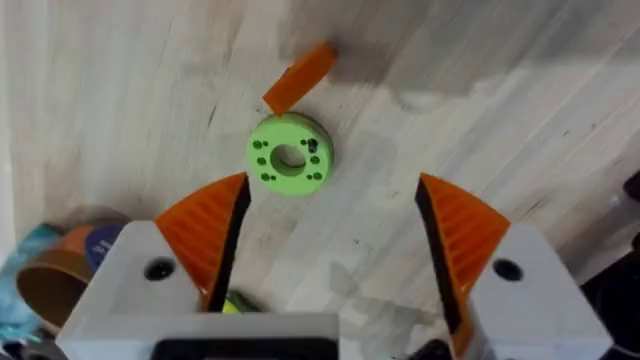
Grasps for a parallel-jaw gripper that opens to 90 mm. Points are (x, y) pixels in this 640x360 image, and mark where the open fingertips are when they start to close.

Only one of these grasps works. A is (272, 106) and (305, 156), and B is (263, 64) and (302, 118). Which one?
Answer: B

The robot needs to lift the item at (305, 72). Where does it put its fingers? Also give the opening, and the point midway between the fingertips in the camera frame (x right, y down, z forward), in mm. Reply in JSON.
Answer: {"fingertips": [[282, 58], [316, 101]], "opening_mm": 43, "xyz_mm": [-19, -74, 287]}

